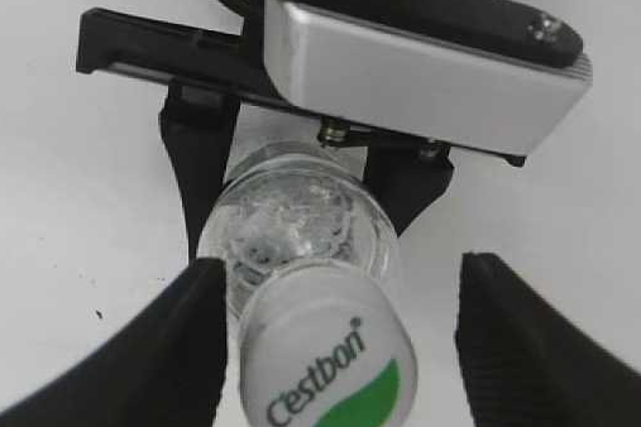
From fingertips to the small round white plastic cap seen at (329, 366), what's the distance in inches? Reply in plain English. Around 0.5 inches to the small round white plastic cap seen at (329, 366).
